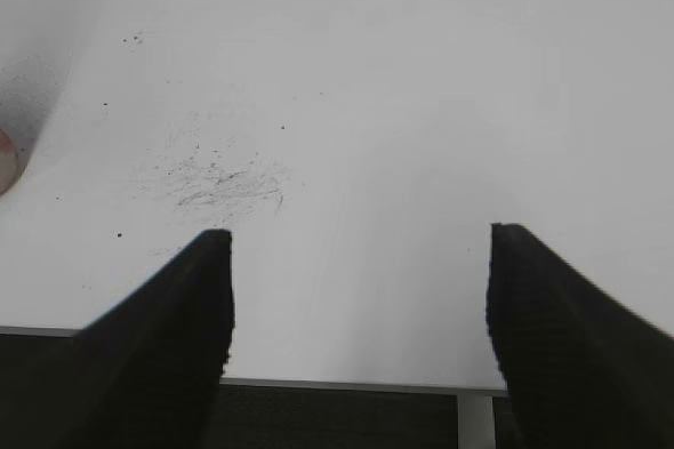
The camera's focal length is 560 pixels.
- How far forward is the bottle @ (6, 158), measured from the fingertips along where the gripper points? Reply in plain English.
- Moving straight along its axis, the tool tip reaches the level of the bottle @ (6, 158) after 26.2 centimeters.
- Which direction and how far sideways to align the fingertips with the bottle @ (6, 158)? Reply in plain English.
- The lateral move that lines the hand up with the bottle @ (6, 158) is 24.2 centimeters left.
